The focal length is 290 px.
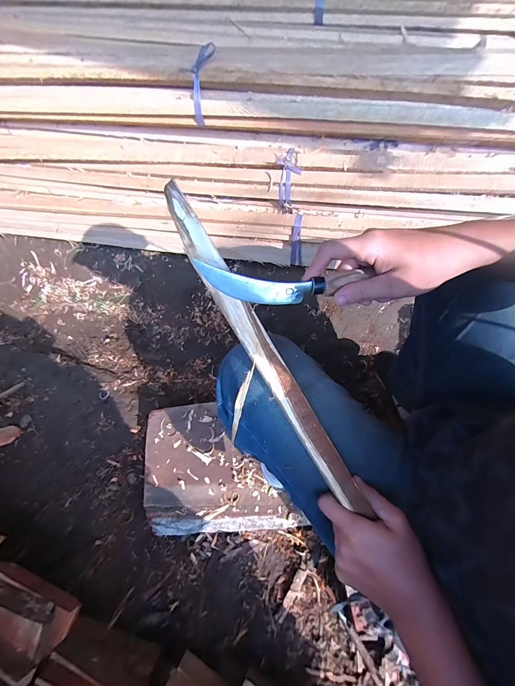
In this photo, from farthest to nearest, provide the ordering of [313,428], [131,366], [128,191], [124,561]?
[131,366], [128,191], [124,561], [313,428]

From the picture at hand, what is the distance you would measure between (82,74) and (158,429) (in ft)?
3.037

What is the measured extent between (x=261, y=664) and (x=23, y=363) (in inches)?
42.93

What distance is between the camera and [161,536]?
0.766 meters

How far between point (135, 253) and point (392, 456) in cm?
103.4

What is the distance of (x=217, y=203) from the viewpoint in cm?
82.5

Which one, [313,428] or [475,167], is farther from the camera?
[475,167]

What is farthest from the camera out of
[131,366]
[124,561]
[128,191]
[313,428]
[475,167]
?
[131,366]

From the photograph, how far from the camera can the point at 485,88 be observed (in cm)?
56.9

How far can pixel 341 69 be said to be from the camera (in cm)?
61.6

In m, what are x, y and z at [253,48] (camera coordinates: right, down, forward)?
(-0.010, -0.685, 0.677)

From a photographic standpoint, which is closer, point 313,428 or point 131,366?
point 313,428

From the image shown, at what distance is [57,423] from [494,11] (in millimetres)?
1514

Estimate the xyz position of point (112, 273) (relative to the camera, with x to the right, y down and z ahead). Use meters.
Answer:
(-0.545, -0.261, 1.091)

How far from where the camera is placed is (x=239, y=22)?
2.361ft

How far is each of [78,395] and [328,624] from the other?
0.934 meters

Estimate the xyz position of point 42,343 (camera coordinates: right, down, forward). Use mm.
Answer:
(-805, 3, 1089)

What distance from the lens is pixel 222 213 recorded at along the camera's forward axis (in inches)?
32.20

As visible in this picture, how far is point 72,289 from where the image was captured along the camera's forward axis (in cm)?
113.2

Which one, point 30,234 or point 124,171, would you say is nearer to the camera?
point 124,171

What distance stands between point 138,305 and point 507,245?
3.537ft

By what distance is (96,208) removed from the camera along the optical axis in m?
0.905

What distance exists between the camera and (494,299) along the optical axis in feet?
1.362
